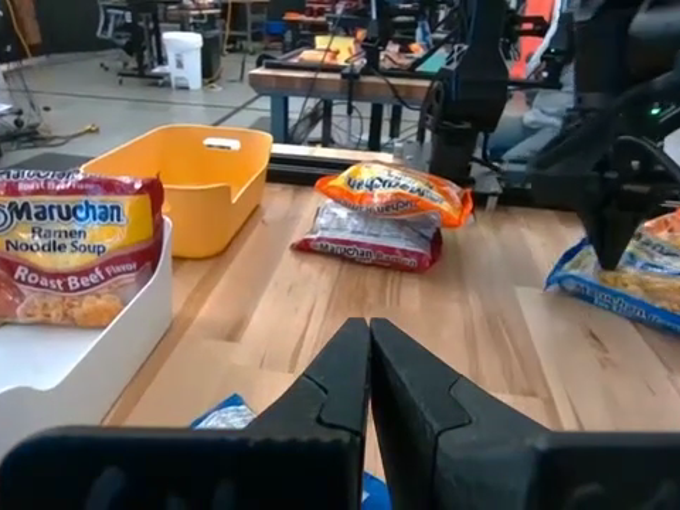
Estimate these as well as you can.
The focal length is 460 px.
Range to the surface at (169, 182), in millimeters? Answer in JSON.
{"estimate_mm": 568}
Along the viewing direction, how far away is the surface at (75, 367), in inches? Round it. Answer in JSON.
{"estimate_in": 9}
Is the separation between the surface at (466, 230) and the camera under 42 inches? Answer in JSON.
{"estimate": true}
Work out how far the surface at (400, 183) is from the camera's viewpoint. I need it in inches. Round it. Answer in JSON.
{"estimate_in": 17}
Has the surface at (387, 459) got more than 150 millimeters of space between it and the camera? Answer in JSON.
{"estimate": false}
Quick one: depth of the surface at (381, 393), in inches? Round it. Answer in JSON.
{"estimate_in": 3}
